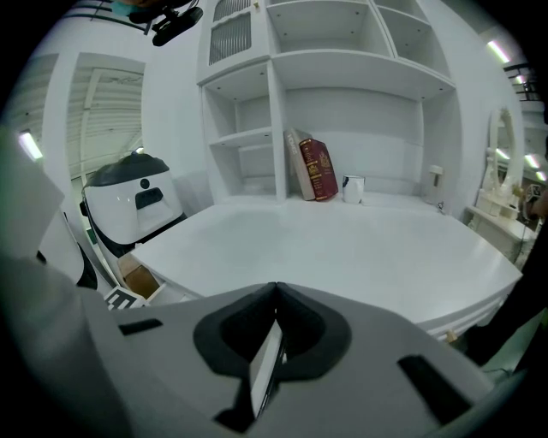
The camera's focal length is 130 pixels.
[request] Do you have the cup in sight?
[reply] yes
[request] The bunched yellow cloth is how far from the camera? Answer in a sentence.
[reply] There isn't a bunched yellow cloth in this view.
